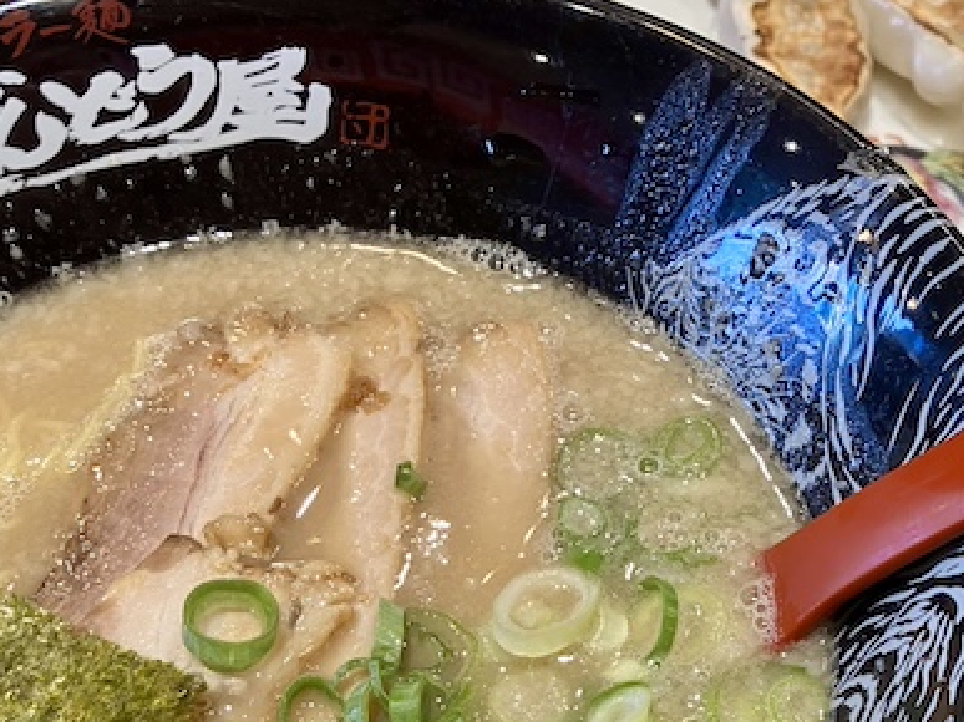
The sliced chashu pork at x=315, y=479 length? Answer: 0.099 m
